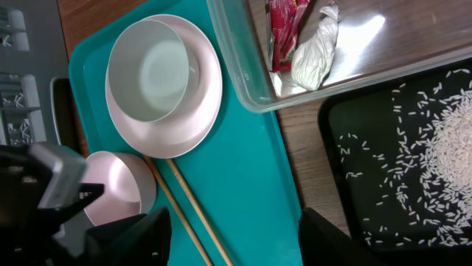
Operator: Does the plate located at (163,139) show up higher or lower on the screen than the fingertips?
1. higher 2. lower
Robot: 1
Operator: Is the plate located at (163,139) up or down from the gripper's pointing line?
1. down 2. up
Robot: 1
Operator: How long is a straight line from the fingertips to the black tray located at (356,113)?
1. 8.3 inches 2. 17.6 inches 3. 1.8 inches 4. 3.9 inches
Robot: 1
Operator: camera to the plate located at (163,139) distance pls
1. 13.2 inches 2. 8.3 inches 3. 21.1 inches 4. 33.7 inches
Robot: 1
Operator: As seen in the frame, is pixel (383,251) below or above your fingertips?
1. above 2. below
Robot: 2
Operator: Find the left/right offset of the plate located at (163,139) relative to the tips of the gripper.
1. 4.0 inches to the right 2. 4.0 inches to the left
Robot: 2
